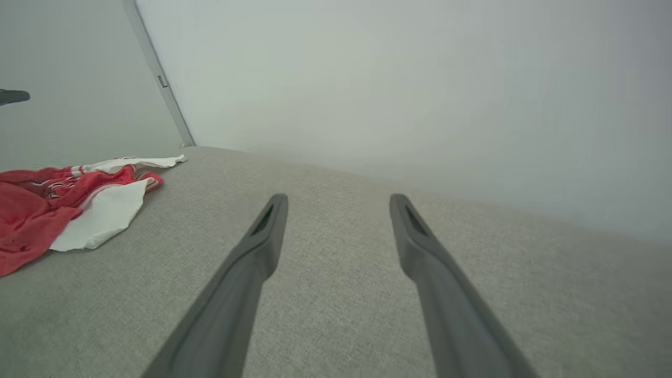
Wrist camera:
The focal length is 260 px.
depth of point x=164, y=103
82.0 cm

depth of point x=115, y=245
28.2 cm

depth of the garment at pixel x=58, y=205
33.1 cm

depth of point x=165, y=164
45.1 cm

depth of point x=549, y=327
17.0 cm

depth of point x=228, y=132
77.1 cm

